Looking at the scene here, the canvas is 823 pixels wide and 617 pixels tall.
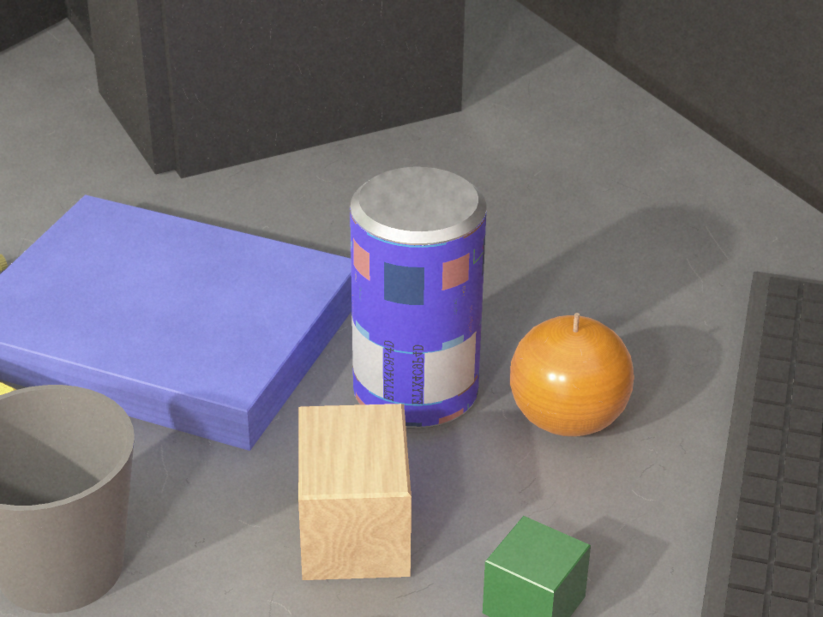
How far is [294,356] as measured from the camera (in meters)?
0.81

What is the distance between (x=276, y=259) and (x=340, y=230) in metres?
0.08

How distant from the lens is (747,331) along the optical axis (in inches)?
33.43

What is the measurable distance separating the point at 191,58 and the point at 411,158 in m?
0.16

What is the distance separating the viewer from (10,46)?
3.718 feet

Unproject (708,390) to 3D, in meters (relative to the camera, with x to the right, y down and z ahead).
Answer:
(0.158, 0.044, 0.829)

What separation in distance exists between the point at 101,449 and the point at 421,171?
20.6 cm

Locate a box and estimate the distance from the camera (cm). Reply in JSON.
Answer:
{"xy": [170, 317], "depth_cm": 83.2}

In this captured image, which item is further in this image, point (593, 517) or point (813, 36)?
point (813, 36)

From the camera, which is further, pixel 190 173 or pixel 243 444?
pixel 190 173

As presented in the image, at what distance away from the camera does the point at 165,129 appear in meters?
0.98

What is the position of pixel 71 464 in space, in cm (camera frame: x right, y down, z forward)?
(-15.8, 7.3, 72.5)

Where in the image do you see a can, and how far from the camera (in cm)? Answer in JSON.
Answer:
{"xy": [417, 292], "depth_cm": 74.5}

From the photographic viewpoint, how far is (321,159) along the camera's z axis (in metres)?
1.01

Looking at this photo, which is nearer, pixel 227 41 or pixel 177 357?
pixel 177 357

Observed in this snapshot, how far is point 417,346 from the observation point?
76.5 cm

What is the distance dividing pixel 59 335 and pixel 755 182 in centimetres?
45.3

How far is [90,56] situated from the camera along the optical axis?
1.13 m

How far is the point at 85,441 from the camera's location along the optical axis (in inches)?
28.25
